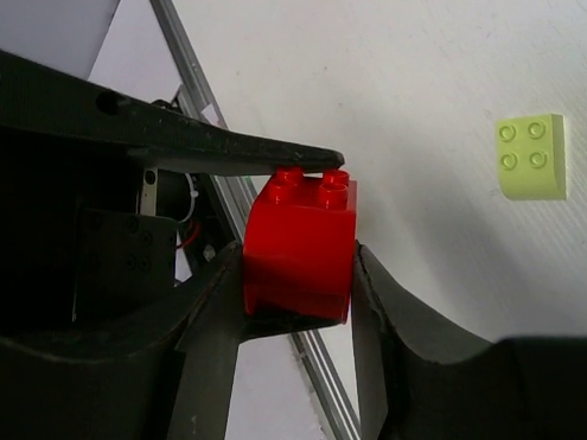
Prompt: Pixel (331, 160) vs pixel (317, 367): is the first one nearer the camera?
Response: Yes

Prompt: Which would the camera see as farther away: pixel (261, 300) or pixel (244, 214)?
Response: Pixel (244, 214)

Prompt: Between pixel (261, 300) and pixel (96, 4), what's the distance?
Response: 633 mm

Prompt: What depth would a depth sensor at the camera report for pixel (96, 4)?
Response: 628 mm

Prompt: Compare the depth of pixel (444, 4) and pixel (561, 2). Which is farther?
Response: Pixel (444, 4)

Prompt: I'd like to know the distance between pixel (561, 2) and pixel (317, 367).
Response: 337 mm

